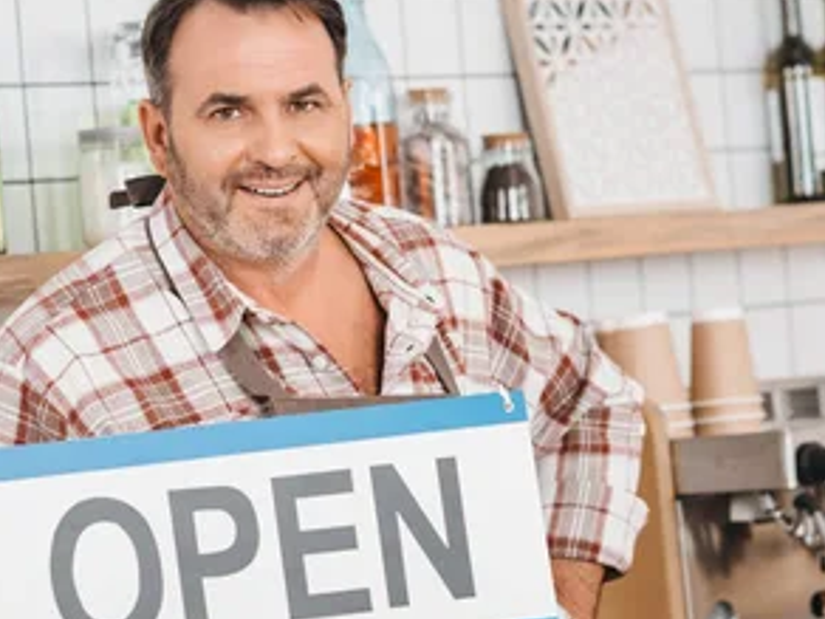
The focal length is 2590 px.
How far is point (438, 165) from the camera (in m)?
3.248
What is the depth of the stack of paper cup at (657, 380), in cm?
323.0
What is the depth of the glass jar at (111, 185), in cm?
293.8
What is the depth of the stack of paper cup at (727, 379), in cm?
324.2
